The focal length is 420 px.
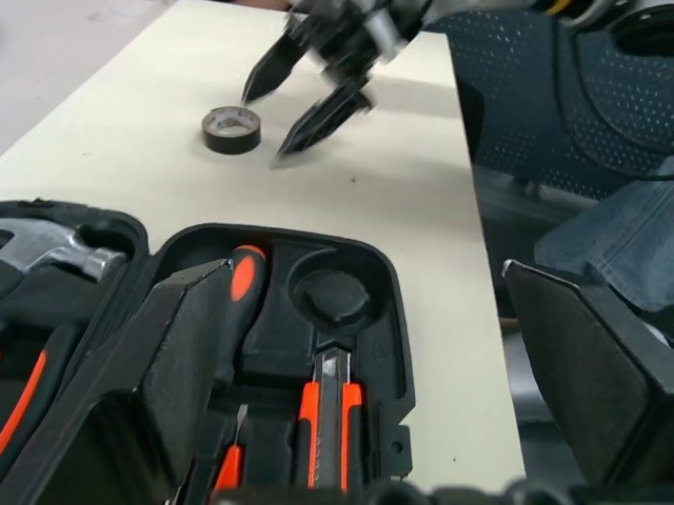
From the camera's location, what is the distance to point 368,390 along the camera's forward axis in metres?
0.196

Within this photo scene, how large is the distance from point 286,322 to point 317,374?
0.031 metres

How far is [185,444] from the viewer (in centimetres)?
7.4

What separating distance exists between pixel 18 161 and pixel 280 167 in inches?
7.51

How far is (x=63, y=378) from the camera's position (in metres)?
0.181

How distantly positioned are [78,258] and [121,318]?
2.28 inches

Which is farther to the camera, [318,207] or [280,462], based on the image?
[318,207]

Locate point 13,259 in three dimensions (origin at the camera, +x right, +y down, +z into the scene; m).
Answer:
(-0.180, 0.003, 0.226)

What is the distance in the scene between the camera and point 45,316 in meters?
0.205

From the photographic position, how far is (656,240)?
2.699 ft

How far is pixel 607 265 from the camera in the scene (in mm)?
919

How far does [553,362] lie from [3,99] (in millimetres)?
450

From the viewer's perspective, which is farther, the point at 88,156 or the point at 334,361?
the point at 88,156

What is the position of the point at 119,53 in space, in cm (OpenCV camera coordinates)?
(-22.8, -21.1, 42.8)

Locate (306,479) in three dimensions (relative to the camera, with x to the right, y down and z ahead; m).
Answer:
(-0.012, 0.093, 0.168)

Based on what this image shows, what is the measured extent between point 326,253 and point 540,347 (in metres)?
0.173

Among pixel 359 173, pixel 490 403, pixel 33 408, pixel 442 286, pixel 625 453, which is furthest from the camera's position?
pixel 359 173

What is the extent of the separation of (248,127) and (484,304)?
238 millimetres

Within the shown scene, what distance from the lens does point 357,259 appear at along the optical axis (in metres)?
0.252

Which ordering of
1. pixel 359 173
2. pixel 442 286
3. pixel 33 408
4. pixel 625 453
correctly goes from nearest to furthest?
pixel 625 453, pixel 33 408, pixel 442 286, pixel 359 173

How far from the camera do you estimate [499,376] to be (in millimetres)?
231

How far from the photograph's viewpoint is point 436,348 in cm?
23.9

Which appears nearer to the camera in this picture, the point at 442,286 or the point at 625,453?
the point at 625,453
